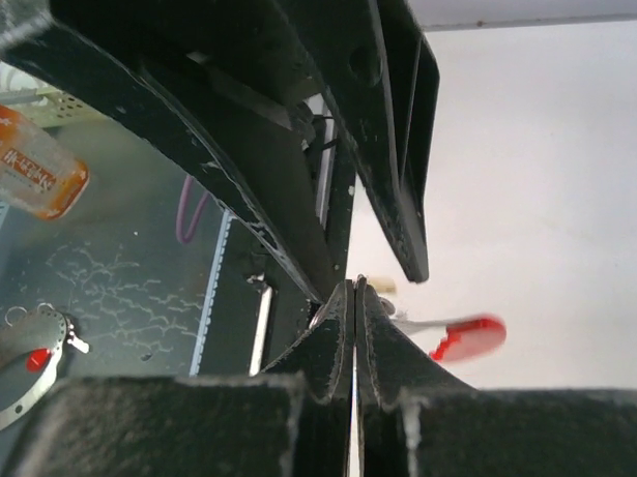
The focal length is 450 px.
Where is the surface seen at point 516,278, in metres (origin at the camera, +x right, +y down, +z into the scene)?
(0.213, 0.044, 0.462)

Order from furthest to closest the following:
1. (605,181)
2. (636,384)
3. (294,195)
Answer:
(605,181)
(636,384)
(294,195)

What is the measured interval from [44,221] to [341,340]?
2.197 ft

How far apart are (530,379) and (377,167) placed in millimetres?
388

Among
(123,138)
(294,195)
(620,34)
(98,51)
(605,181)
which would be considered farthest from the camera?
(123,138)

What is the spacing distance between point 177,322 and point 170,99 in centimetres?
45.4

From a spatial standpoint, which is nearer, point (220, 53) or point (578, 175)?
point (220, 53)

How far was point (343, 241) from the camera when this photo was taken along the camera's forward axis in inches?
20.90

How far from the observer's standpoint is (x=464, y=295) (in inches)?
18.49

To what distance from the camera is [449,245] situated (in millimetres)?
496

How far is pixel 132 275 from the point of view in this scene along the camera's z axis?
574 millimetres

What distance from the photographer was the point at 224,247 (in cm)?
55.9

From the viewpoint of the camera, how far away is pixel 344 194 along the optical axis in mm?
555

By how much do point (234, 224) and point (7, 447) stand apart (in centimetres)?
35.0

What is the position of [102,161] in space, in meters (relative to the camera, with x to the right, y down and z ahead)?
(-0.305, -0.109, 0.663)

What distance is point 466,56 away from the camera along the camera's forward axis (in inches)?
23.41

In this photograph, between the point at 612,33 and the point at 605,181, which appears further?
the point at 612,33

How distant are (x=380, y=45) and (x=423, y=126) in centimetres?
6.1

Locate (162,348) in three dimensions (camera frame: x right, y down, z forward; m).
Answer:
(-0.177, 0.126, 0.526)

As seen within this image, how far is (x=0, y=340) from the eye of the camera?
1.897ft

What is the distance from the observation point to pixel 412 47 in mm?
138

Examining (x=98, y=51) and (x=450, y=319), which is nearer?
(x=98, y=51)
